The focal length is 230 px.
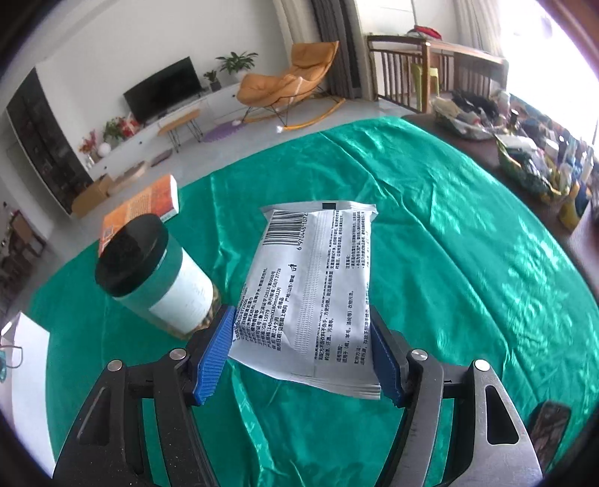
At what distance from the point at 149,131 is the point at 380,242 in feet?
9.174

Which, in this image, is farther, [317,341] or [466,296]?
[466,296]

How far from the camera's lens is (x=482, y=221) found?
233 millimetres

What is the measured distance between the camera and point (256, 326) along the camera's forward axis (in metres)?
0.107

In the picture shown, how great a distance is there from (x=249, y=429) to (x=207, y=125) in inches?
107.73

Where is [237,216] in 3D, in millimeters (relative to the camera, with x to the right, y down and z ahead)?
(-88, -46, 336)

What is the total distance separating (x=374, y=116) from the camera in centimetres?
162.2

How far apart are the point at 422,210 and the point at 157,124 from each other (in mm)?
2758

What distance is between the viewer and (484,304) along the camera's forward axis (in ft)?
0.571

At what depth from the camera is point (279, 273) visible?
0.405 feet

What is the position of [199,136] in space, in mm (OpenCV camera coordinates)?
(-1075, -1221, 2188)

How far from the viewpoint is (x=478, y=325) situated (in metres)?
0.164

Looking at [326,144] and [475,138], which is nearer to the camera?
[326,144]

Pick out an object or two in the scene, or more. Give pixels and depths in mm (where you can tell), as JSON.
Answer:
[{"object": "orange book", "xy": [142, 209]}, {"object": "black lid", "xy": [132, 254], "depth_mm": 154}, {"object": "white soft packet", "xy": [318, 292], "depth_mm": 112}]

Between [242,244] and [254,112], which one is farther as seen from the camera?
[254,112]

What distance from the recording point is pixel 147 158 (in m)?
2.186

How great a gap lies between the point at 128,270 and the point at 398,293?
242mm

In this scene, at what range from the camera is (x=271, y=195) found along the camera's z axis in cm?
34.9
